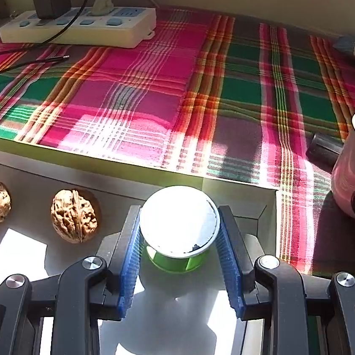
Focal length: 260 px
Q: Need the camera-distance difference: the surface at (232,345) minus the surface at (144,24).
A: -15.9 cm
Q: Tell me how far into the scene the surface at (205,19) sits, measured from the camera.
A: 31.4 cm
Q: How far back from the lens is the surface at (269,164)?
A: 17.3 cm
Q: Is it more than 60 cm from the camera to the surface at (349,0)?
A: no
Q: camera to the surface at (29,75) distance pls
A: 24.6 cm
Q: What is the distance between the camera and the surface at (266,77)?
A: 23.7 cm
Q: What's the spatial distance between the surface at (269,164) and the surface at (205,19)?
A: 25.6 cm
